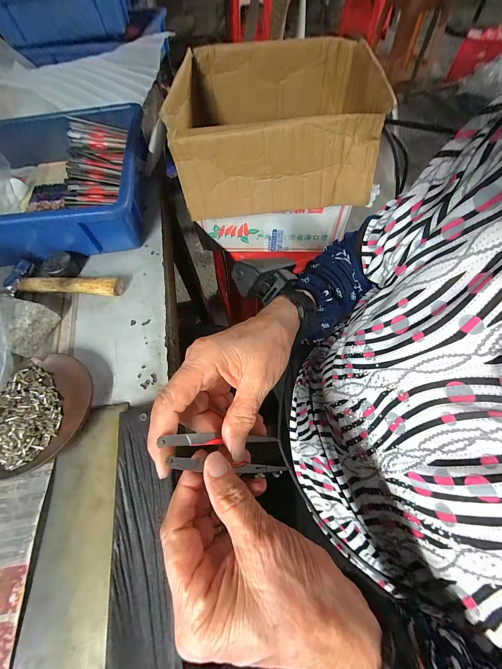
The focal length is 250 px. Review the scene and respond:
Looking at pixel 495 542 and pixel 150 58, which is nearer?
pixel 495 542

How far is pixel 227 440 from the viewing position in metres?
0.169

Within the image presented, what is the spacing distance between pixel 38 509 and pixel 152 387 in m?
0.131

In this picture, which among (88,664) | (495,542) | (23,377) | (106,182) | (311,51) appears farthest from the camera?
(311,51)

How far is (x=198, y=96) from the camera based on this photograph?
0.515 meters

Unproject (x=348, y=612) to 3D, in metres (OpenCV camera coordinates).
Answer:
(0.047, 0.133, 0.121)

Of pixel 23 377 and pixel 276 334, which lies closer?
pixel 276 334

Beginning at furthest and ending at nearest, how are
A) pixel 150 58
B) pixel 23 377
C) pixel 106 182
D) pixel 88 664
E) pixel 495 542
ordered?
pixel 150 58, pixel 106 182, pixel 23 377, pixel 88 664, pixel 495 542

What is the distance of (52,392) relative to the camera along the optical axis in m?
0.262

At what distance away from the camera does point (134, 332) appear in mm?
301

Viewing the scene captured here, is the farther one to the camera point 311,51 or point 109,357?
point 311,51

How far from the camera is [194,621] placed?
4.54 inches

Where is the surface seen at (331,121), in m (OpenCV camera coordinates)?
(0.099, -0.263, 0.313)

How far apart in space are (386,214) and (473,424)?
20.9 centimetres

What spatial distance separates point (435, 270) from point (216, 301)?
3.033 feet

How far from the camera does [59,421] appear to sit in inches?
9.62

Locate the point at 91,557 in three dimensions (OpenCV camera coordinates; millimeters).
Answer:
(-126, 177, 202)

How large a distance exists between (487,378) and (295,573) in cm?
15.6

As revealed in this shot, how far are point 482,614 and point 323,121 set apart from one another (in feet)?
1.512

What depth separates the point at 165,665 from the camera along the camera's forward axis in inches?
6.52

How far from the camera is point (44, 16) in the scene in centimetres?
51.8

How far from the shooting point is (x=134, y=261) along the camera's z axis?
357mm

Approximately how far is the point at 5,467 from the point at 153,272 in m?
0.250
